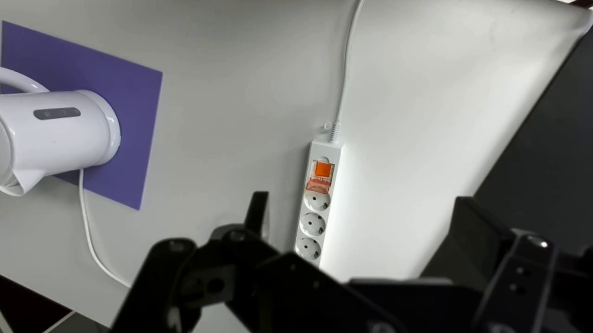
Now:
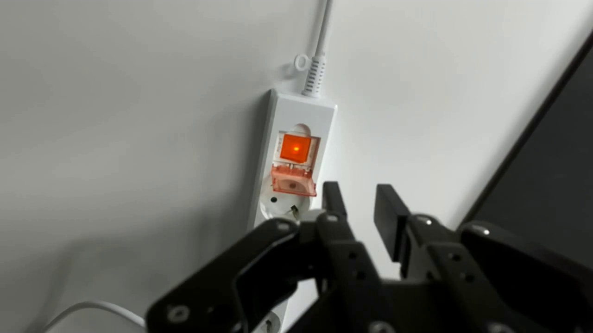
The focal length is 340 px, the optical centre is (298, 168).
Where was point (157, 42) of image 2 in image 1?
[260, 116]
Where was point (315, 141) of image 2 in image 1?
[332, 166]
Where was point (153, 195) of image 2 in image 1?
[254, 192]
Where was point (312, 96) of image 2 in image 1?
[332, 142]
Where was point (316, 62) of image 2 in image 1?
[334, 125]
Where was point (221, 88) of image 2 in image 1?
[289, 137]
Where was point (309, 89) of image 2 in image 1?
[331, 138]
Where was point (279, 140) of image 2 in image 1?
[313, 165]
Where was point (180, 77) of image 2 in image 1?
[269, 133]
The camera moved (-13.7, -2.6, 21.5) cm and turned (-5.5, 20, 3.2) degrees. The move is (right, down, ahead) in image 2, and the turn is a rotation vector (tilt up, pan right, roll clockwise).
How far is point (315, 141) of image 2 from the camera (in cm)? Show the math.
Same point in image 1: (332, 166)
Lens distortion: small
Without the rotation = (332, 166) rotated by (5.5, -20, -3.2) degrees = (210, 134)
Parallax in x = 210 - 315 = -105 px
Pixels from centre = 210 - 298 = -88 px
Depth = (focal length * move right - pixels from centre * move ahead) / parallax = (340 * (-13.7) - (-88) * 21.5) / (-105) = (-4658 - (-1892)) / (-105) = -2766 / (-105) = 26.3 cm
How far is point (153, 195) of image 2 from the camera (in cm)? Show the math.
Same point in image 1: (254, 192)
Lens distortion: small
Without the rotation = (254, 192) rotated by (5.5, -20, -3.2) degrees = (123, 166)
Parallax in x = 123 - 153 = -30 px
Pixels from centre = 123 - 298 = -175 px
Depth = (focal length * move right - pixels from centre * move ahead) / parallax = (340 * (-13.7) - (-175) * 21.5) / (-30) = (-4658 - (-3762.5)) / (-30) = -895.5 / (-30) = 29.9 cm
